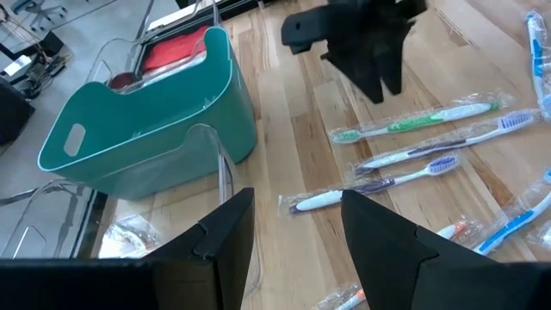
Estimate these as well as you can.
I want to know how far point x=210, y=141 is from the camera.
Answer: Roughly 0.331 metres
How far off is point x=537, y=95 from whoever took this picture?
Answer: Roughly 0.306 metres
If you measured from the camera, how much farther would point x=537, y=167 be than point x=374, y=260?
Answer: Roughly 0.183 metres
Need depth of point x=21, y=71 from the camera.
Answer: Roughly 3.323 metres
Which one is farther, camera-wise: point x=395, y=130 or point x=448, y=26?
Answer: Point x=448, y=26
what is distance between point x=210, y=141 and point x=21, y=71
Answer: Roughly 4.356 metres
